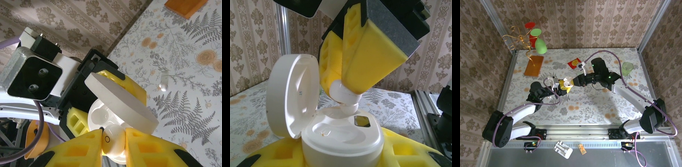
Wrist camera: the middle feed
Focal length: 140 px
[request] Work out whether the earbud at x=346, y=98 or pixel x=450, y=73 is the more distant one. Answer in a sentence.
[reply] Comparing how far the earbud at x=346, y=98 and pixel x=450, y=73 are from the camera, the farther is pixel x=450, y=73.
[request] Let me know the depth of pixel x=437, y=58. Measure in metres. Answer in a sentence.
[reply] Along the camera's viewing axis, pixel x=437, y=58 is 0.638 metres out.
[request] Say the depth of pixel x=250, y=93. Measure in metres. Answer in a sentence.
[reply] From the lens, pixel x=250, y=93 is about 0.604 metres away.
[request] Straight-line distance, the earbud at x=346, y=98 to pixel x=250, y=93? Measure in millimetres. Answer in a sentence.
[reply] Going straight from the earbud at x=346, y=98 to pixel x=250, y=93 covers 644 millimetres.
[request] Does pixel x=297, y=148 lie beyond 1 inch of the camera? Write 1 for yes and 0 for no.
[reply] 1
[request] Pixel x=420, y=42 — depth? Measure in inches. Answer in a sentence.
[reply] The estimated depth of pixel x=420, y=42 from the camera is 25.0 inches.
